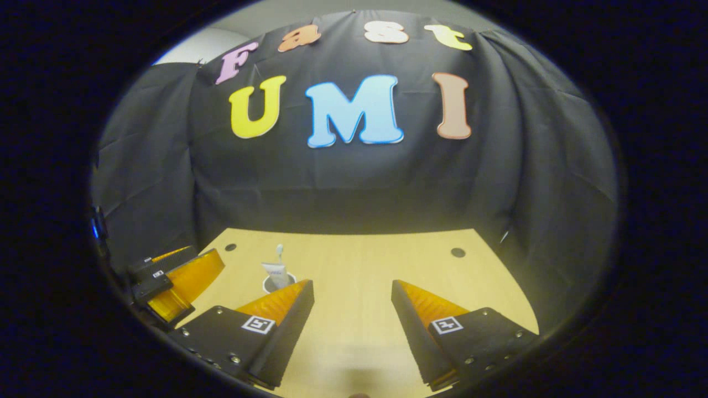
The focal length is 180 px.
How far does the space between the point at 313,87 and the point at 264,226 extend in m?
0.744

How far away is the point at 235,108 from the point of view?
0.571 metres

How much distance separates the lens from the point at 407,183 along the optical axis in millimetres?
613

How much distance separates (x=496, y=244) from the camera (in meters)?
0.638

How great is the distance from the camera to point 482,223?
61.7 centimetres

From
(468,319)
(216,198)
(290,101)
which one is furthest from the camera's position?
(216,198)

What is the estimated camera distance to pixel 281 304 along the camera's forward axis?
0.095 m

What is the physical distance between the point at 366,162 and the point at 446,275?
48.4 cm

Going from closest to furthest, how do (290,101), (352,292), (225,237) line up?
(352,292), (290,101), (225,237)

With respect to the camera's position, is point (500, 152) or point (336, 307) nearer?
point (336, 307)

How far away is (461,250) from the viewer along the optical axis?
1.591 ft

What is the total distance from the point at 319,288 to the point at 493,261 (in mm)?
522

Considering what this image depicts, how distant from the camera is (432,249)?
514 mm

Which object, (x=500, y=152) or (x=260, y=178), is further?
(x=260, y=178)

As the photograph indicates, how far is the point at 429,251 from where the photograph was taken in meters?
0.508

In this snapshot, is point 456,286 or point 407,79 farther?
point 407,79

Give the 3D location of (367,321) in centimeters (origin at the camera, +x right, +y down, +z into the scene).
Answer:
(2.7, 28.7, 30.4)

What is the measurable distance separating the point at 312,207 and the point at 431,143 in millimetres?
528

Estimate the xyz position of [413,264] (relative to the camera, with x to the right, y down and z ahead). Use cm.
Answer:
(16.8, 19.6, 46.4)

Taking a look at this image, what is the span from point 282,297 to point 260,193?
73.2 centimetres

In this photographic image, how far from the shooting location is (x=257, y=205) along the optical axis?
746mm

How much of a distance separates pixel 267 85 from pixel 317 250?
794 millimetres

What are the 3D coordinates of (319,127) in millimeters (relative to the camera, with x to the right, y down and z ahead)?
(-130, -317, 585)
